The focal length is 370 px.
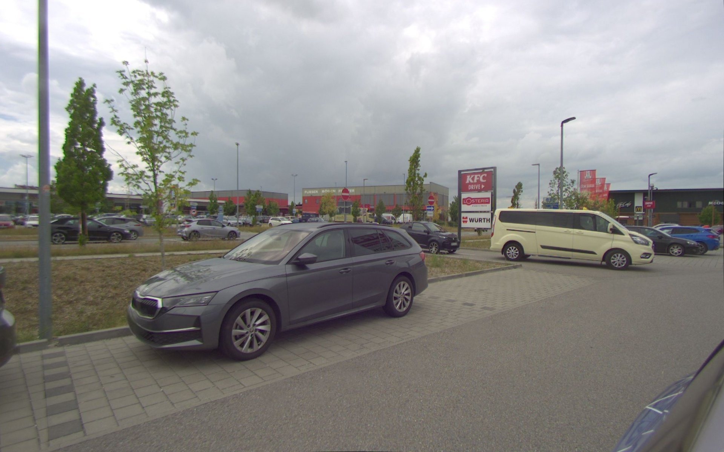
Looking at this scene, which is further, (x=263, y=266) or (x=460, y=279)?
(x=460, y=279)

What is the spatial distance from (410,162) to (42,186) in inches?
1026

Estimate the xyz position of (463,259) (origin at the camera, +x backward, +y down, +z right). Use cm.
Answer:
(-1364, 134, 388)

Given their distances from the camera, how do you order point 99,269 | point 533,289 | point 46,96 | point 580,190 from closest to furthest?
1. point 46,96
2. point 533,289
3. point 99,269
4. point 580,190

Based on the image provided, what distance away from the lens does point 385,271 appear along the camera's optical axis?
567cm

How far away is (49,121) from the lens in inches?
190

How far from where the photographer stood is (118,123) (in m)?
8.92

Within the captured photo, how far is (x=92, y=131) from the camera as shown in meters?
15.0

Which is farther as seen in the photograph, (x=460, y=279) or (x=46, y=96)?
(x=460, y=279)

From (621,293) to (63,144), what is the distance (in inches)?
753

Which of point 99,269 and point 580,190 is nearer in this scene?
point 99,269

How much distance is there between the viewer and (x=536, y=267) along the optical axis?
12118 millimetres

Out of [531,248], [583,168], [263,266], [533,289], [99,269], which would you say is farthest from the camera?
[583,168]

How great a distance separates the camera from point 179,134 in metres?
9.41

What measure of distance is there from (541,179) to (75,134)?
120 feet

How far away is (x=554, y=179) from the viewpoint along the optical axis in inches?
1077

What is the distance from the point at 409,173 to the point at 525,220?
1521 centimetres

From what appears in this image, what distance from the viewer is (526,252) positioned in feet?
46.5

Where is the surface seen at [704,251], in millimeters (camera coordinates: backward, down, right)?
(-20101, 1557, 18670)

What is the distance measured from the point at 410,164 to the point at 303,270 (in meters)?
25.6

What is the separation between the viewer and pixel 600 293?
26.1 feet

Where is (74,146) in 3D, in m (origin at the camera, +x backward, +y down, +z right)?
(-15.25, -2.96, -11.53)

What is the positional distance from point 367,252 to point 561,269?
28.8 feet
